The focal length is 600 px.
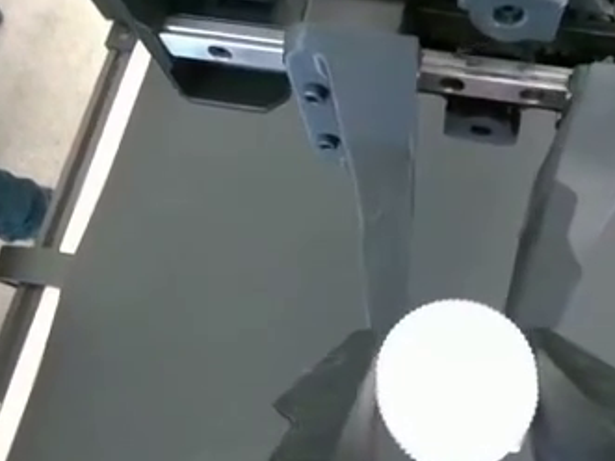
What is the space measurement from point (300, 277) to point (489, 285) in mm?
126

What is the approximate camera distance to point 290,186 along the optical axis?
0.429 metres

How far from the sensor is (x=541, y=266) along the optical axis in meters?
0.123

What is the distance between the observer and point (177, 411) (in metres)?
0.391

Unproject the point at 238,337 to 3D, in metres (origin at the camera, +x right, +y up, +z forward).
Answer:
(-0.043, -0.070, 0.399)

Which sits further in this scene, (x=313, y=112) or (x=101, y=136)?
(x=101, y=136)

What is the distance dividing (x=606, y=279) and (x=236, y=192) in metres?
0.258

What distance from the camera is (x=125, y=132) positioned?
467mm

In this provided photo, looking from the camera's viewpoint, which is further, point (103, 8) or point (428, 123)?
point (428, 123)

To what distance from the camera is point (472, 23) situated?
5.31 inches

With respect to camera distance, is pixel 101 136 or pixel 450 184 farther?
pixel 101 136

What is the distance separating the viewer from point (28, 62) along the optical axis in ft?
4.903

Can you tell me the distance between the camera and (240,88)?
0.188 meters

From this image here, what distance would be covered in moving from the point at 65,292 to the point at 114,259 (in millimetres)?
39

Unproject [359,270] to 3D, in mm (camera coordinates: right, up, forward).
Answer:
(36, -27, 399)

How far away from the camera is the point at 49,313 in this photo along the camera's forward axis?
42.8 cm

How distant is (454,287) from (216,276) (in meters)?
0.160

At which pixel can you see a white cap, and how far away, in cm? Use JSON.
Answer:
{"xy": [459, 383], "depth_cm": 9.2}
